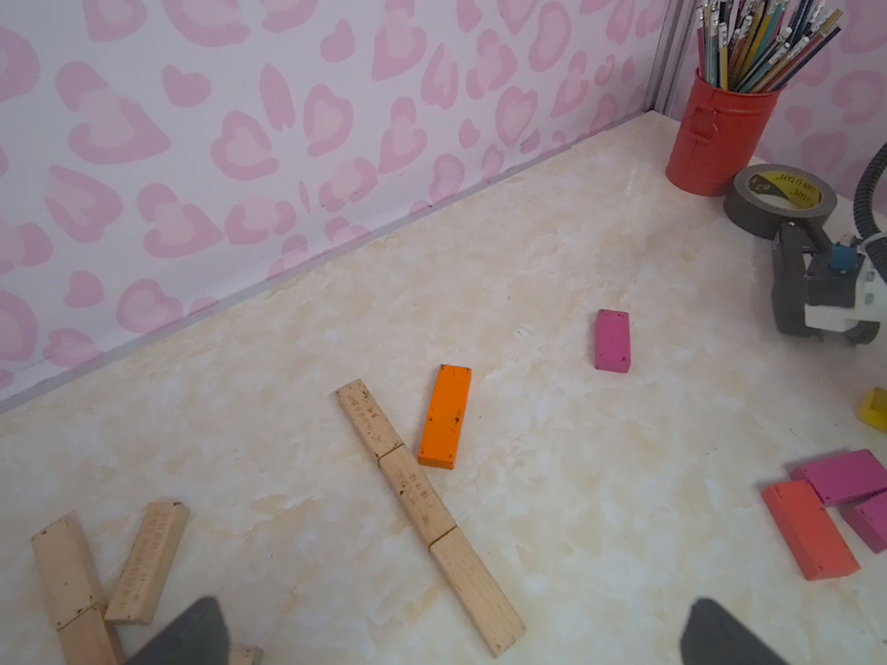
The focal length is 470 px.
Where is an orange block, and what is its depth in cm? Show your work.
Position in the image: (437, 452)
Endpoints: (435, 466), (455, 366)
Span in the image = √((455 - 435)² + (466 - 366)²) = 102 px
Physical span ≈ 8.7 cm
Depth = focal length · physical span / span in the image = 470 · 8.7 / 102 = 40.1 cm
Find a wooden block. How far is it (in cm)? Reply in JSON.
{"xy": [148, 565], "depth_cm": 32.5}
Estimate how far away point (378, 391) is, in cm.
42.6
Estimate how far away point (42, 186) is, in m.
0.386
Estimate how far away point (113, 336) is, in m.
0.486
